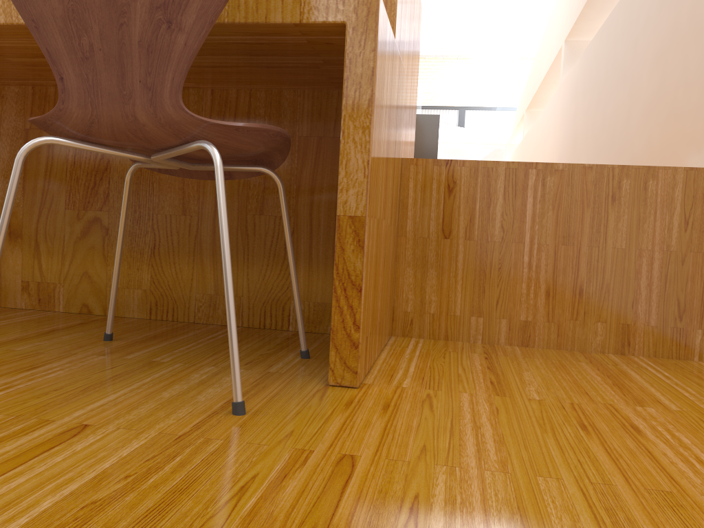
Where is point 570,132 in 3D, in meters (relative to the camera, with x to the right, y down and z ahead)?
(1.20, -0.73, 3.36)

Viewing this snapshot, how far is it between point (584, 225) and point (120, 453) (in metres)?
1.07

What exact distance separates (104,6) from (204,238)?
0.70 m

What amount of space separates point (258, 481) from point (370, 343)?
1.58ft

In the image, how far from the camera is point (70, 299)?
60.0 inches

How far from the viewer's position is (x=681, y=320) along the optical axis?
1320 millimetres

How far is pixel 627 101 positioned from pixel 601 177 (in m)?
1.08

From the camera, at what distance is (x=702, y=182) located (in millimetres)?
1300

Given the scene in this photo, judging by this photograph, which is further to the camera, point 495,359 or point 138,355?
point 495,359

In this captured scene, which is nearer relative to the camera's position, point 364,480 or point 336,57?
point 364,480

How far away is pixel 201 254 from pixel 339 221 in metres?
0.62

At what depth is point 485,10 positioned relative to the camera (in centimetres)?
784

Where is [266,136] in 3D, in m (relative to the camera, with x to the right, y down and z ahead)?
(-0.13, -0.19, 0.92)

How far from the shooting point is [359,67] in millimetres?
922

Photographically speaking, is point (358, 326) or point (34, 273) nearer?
point (358, 326)

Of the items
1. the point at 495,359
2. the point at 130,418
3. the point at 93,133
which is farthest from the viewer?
the point at 495,359

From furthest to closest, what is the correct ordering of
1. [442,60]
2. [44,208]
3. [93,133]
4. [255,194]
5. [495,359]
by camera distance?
[442,60] > [44,208] > [255,194] > [495,359] > [93,133]

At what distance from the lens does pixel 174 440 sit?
688 mm

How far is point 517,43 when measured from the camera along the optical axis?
326 inches

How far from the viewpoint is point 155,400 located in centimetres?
83

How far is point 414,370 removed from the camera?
43.1 inches

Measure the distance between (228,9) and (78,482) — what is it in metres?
0.71

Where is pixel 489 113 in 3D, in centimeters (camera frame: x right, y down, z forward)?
(189, -207, 838)
